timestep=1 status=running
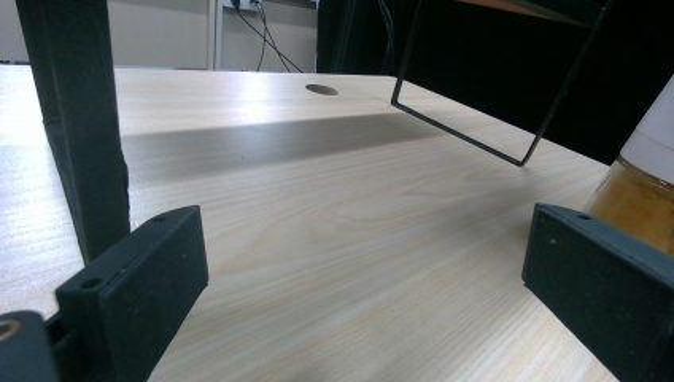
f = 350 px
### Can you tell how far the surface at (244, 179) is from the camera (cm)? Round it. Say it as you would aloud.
Twenty-five centimetres

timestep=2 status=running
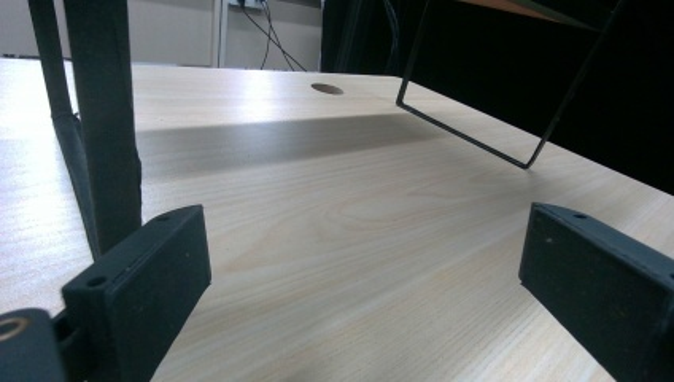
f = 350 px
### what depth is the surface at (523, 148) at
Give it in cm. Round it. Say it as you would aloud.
Forty-seven centimetres

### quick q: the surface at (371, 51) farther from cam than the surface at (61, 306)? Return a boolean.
True

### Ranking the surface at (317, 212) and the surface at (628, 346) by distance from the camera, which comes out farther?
The surface at (317, 212)

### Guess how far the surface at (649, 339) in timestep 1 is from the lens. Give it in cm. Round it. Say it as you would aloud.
Six centimetres

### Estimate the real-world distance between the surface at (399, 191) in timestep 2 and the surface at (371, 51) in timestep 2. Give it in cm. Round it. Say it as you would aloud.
One hundred thirty-eight centimetres

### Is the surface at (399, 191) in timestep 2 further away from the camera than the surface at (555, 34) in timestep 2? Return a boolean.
False

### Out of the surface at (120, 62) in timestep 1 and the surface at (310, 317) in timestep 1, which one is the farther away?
The surface at (120, 62) in timestep 1

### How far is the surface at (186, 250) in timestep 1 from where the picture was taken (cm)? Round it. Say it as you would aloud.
Eight centimetres

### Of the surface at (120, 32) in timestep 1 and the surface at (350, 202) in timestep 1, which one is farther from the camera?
The surface at (120, 32) in timestep 1

